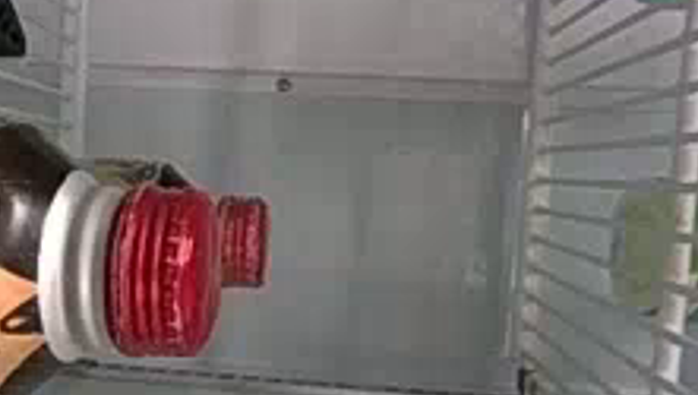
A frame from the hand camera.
Operator: how far is it the spot at <680, 162> to the spot at <181, 380>
Give it in metres.
Robot: 0.283
Operator: Depth reading at the spot at <333, 210> (metres)?
Robot: 0.438
Operator: Camera-wise, the spot at <680, 162> or the spot at <257, 131>, which is closer?
Robot: spot at <680, 162>
Operator: how far is it the spot at <333, 210> to the spot at <393, 42>
Give it in metres.
Robot: 0.109
Operator: How far apart, point to point, are the spot at <257, 131> and the spot at <450, 393> (metres)?
Robot: 0.197
Operator: From the camera, how far is the spot at <570, 282> (metres)?
Robot: 0.374
